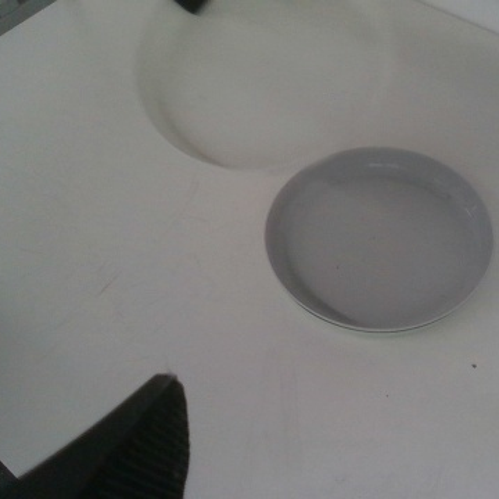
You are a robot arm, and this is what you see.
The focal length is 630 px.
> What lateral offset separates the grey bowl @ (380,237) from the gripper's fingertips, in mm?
39 millimeters right, more or less.
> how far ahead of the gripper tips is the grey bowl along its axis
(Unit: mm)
392 millimeters along the approach axis.
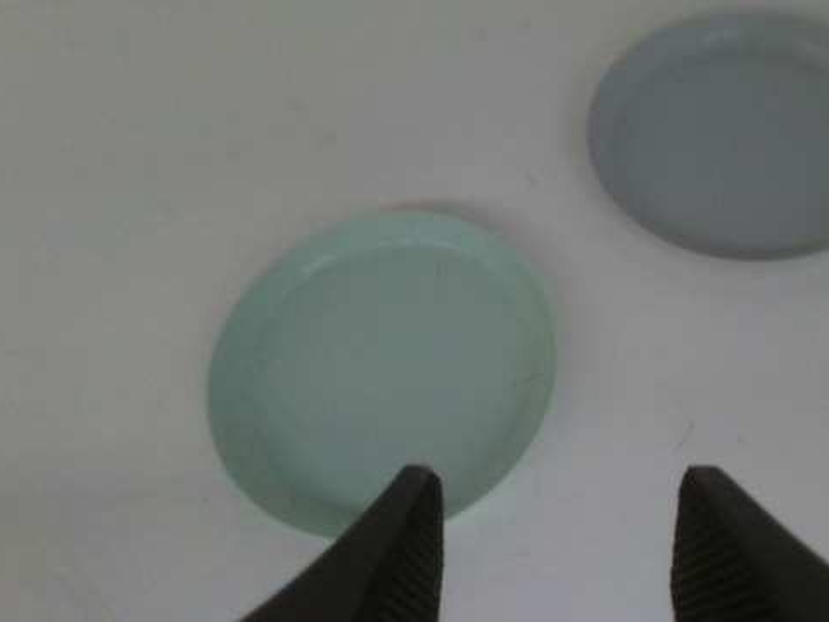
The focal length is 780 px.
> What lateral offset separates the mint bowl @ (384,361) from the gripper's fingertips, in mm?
80 millimeters left, more or less.
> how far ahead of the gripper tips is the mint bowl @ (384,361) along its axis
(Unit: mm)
291 millimeters along the approach axis.
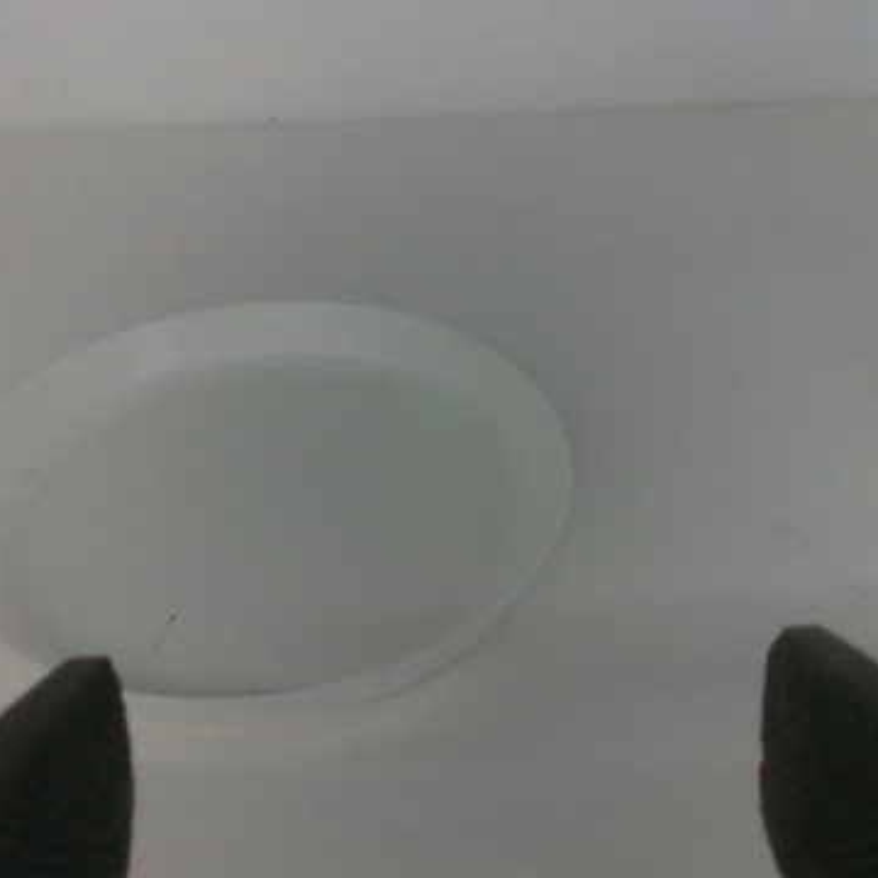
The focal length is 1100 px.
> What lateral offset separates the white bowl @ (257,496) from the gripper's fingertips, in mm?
55 millimeters left, more or less.
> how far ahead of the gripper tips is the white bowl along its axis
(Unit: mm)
219 millimeters along the approach axis.
